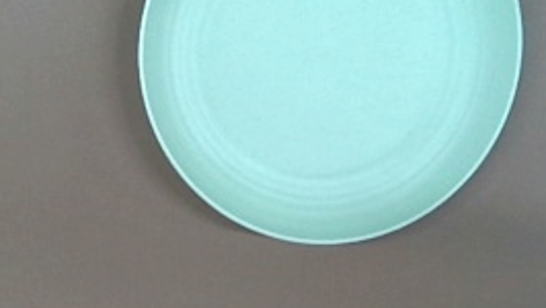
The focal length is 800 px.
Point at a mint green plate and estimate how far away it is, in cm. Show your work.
Position in the image: (333, 27)
Opposite edges: (140, 48), (520, 48)
Span in pixels = 520 - 140 = 380 px
True span ≈ 22.5 cm
Distance = focal length * true span / span in pixels = 800 * 22.5 / 380 = 47.4 cm
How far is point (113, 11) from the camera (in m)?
0.483
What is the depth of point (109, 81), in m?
0.493
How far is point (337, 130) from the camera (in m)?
0.493
